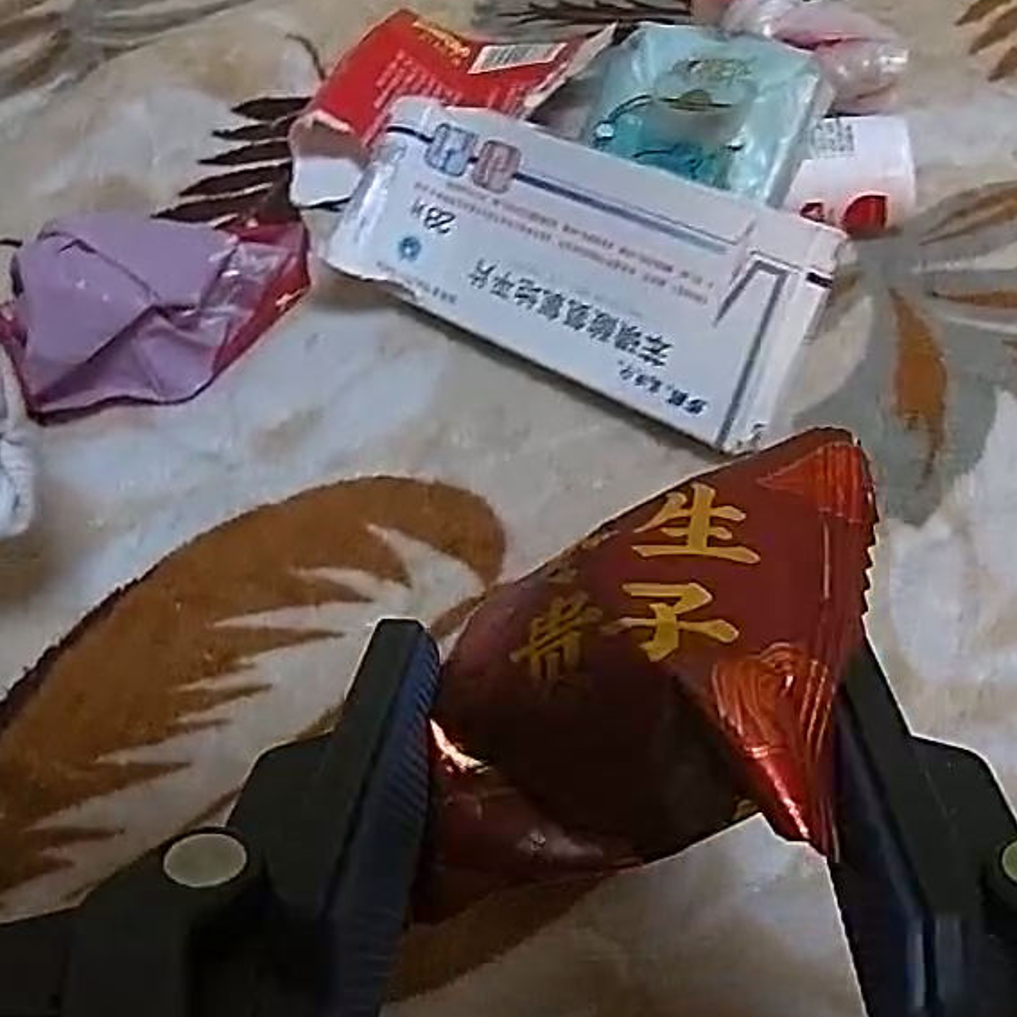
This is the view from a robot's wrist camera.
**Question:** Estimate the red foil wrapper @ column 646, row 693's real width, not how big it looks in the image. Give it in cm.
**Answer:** 4 cm

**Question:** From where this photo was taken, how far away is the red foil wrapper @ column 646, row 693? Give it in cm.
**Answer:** 9 cm

